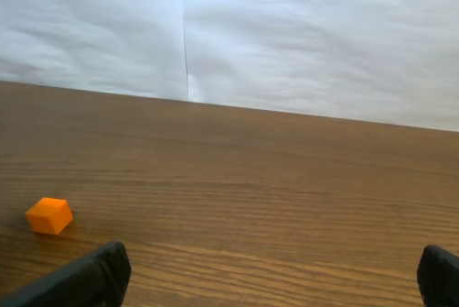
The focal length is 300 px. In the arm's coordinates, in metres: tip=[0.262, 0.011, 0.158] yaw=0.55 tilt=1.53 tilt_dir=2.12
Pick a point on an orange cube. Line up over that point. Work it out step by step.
Orange cube: at (48, 217)
Spot straight below the gripper: below the picture
Error right in the picture ≈ -0.221 m
Error up in the picture ≈ 0.159 m
Picture right, in the arm's axes = (cos(yaw), sin(yaw)) = (cos(0.55), sin(0.55)) = (0.853, 0.523)
Picture up, in the arm's axes = (-sin(yaw), cos(yaw)) = (-0.523, 0.853)
Move = error right · picture right + error up · picture up = -0.221 · (0.853, 0.523) + 0.159 · (-0.523, 0.853) = (-0.272, 0.020) m
Target = tip + move = (0.262, 0.011) + (-0.272, 0.020) = (-0.010, 0.031) m
Length of the move = √((-0.272)² + 0.020²) = 0.273 m
Already lined up (within 0.02 m)? 0.273 ≥ 0.02, so no
